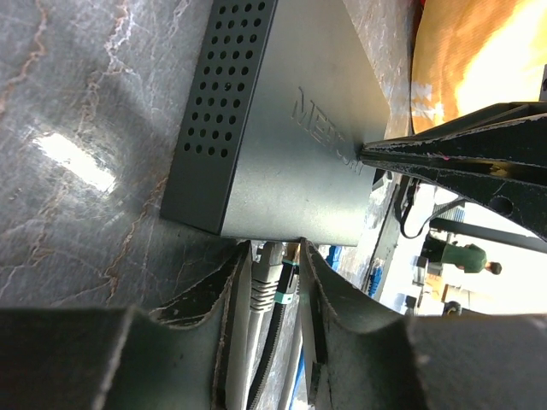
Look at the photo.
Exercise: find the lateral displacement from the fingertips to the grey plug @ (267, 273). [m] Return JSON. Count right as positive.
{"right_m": -0.003}

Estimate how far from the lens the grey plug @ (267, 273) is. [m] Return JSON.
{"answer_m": 0.143}

